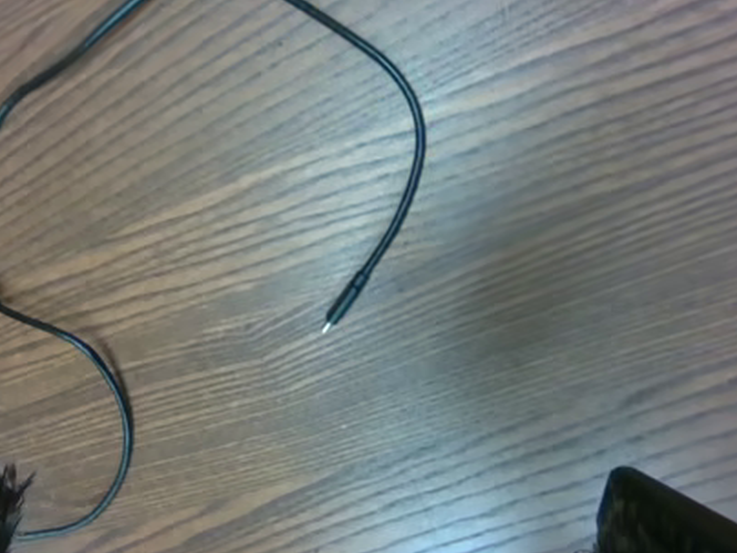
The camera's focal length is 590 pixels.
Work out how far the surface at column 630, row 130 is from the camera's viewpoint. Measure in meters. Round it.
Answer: 0.27 m
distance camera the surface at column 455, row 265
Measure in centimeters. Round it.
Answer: 29 cm
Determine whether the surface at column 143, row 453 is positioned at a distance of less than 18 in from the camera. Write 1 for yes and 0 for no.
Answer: 1
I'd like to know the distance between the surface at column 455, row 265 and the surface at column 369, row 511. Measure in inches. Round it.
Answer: 6 in
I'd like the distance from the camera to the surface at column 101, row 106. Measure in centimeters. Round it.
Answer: 31 cm
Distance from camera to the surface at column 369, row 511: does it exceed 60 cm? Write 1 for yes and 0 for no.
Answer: 0
